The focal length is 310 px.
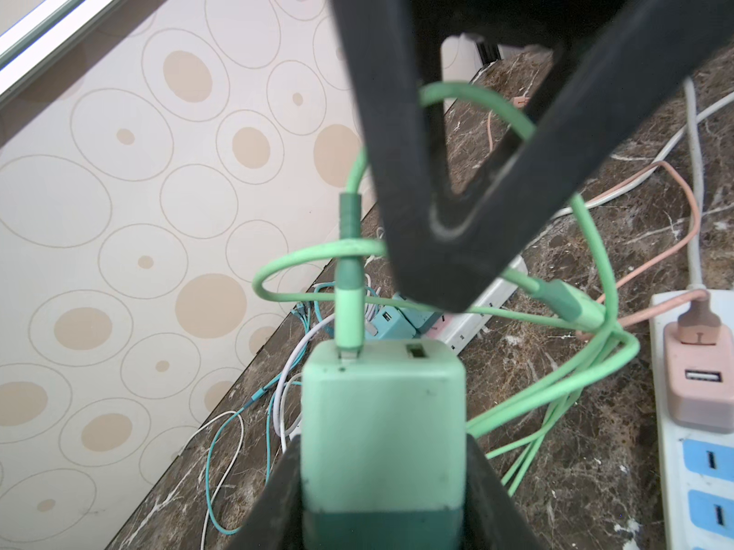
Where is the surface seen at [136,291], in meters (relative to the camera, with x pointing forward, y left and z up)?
(0.467, 0.336, -0.023)

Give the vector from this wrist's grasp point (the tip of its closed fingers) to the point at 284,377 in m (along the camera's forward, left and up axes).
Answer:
(0.348, 0.120, -0.085)

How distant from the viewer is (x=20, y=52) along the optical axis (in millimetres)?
335

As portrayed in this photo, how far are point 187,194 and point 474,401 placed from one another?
469mm

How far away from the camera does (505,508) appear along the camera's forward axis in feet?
0.212

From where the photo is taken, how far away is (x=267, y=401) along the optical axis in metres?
0.453

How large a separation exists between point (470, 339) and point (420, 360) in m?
0.254

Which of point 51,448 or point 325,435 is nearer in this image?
point 325,435

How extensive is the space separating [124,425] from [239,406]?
0.181 meters

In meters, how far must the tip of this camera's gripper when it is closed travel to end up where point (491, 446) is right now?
0.198

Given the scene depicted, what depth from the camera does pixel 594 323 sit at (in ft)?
0.326

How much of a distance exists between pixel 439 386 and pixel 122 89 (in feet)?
1.734

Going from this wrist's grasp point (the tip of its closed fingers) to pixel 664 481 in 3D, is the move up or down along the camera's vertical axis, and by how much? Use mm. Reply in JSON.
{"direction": "down", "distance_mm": 57}

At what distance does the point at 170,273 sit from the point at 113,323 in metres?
0.096

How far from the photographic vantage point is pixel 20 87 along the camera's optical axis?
347mm

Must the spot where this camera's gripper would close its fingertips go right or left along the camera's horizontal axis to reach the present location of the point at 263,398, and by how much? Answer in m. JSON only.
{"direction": "left", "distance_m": 0.154}

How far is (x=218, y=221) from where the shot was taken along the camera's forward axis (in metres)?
0.505

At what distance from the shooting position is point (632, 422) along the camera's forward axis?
0.661 feet

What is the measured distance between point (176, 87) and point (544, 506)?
0.593 metres

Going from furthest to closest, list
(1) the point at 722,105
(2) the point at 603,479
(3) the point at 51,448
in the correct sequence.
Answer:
(3) the point at 51,448 > (1) the point at 722,105 > (2) the point at 603,479

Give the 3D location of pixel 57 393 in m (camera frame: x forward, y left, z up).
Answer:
(0.443, 0.423, -0.151)

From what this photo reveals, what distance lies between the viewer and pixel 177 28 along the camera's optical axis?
1.382ft

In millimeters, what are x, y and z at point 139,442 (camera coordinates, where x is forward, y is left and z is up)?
(511, 363, -252)

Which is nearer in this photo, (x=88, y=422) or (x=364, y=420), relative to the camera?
(x=364, y=420)

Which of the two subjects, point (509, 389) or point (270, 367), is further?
point (270, 367)

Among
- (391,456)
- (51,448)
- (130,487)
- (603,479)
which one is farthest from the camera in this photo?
(130,487)

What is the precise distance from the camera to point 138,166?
0.434m
